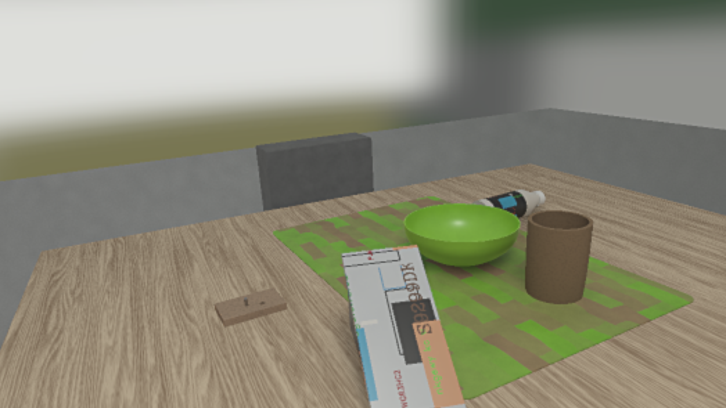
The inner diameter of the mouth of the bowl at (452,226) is 175 millimetres.
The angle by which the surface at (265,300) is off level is 1 deg.
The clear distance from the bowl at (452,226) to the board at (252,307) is 214 millimetres.
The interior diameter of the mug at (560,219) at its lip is 70 millimetres.
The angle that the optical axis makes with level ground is 18 deg.
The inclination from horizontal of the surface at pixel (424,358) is 33 deg.
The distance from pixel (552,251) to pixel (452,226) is 253 millimetres.
